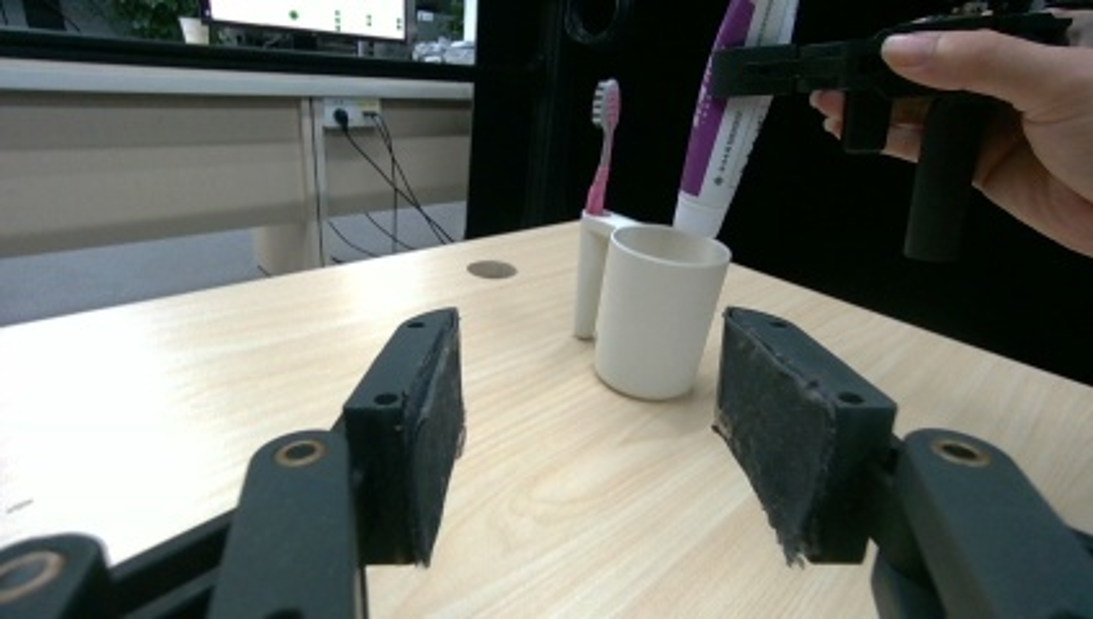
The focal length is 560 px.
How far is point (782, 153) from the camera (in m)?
1.072
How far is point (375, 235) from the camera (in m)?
1.837
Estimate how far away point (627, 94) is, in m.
1.287
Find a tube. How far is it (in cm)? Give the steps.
Location: (712, 166)
Edge pixels: (698, 102), (762, 122)
Apparent size = sqrt((762 - 698)^2 + (122 - 102)^2) = 67 px
Real size: about 3.5 cm
Distance = focal length * real size / apparent size = 560 * 3.5 / 67 = 29.3 cm
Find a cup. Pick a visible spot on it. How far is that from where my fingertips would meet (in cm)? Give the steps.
Where the fingertips would meet: at (594, 347), depth: about 11.4 cm
Cup: at (650, 272), depth: about 32.0 cm
Forward = object depth - fingertip depth = 32.0 - 11.4 = 20.6 cm
Right of the fingertips: about 5.0 cm
Down from the fingertips: about -2.9 cm
Distance = sqrt(forward^2 + right^2 + down^2) = sqrt(20.6^2 + 5.0^2 + (-2.9)^2) = 21.4 cm
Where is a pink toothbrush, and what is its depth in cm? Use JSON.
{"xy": [609, 96], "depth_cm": 36.2}
